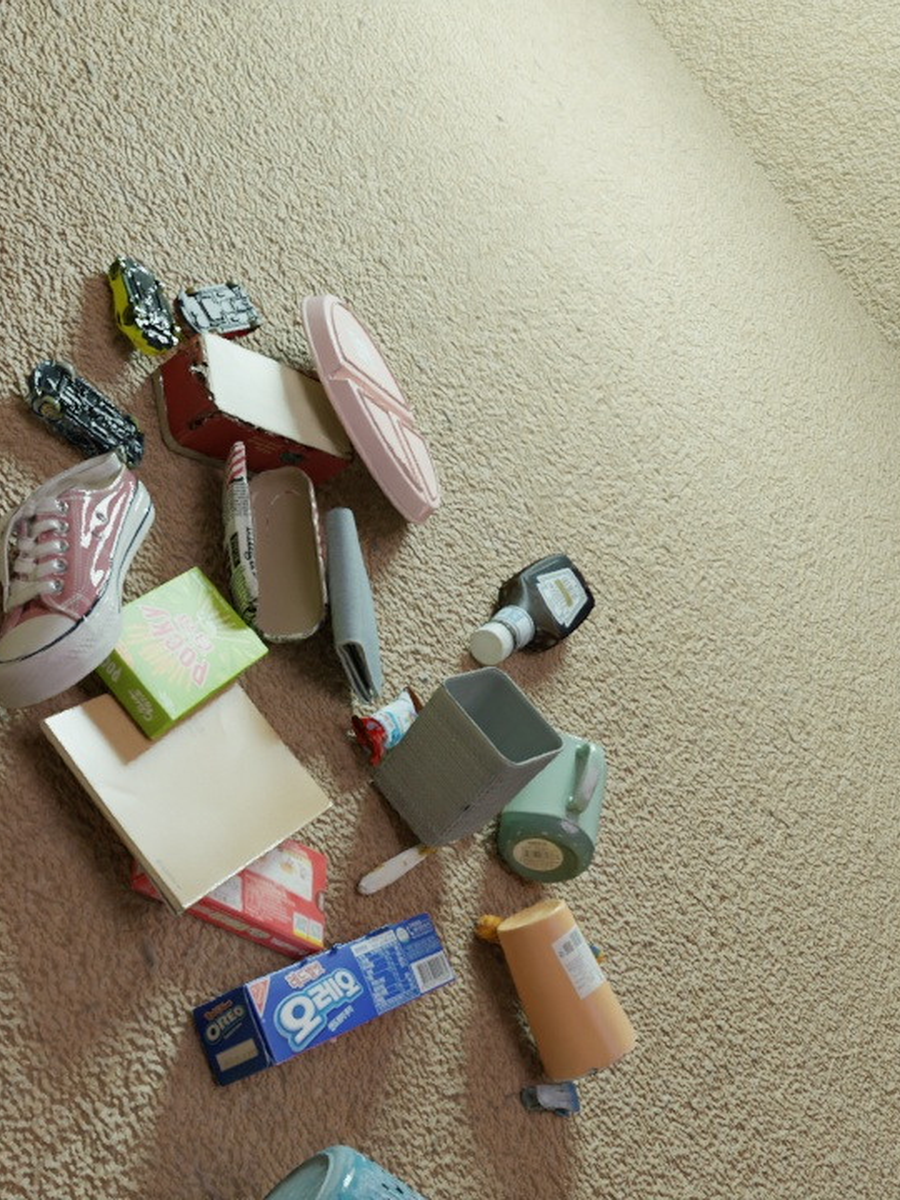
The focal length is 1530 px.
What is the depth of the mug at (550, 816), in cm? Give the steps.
Opposite edges: (560, 733), (559, 882)
Actual size ≈ 12.6 cm
Size in the image = √((560 − 559)² + (882 − 733)²) = 149 px
Distance = focal length × actual size / size in the image = 1530 × 12.6 / 149 = 129.4 cm
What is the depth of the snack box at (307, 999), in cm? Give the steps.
Opposite edges: (202, 1049), (443, 946)
Actual size ≈ 17.7 cm
Size in the image = √((443 − 202)² + (1049 − 946)²) = 262 px
Distance = focal length × actual size / size in the image = 1530 × 17.7 / 262 = 103.4 cm
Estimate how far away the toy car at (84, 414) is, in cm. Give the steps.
Opposite edges: (30, 372), (140, 462)
Actual size ≈ 10.5 cm
Size in the image = √((140 − 30)² + (462 − 372)²) = 142 px
Distance = focal length × actual size / size in the image = 1530 × 10.5 / 142 = 113.1 cm
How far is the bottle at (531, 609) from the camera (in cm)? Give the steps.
Opposite edges: (468, 654), (586, 580)
Actual size ≈ 13.3 cm
Size in the image = √((586 − 468)² + (654 − 580)²) = 139 px
Distance = focal length × actual size / size in the image = 1530 × 13.3 / 139 = 146.4 cm
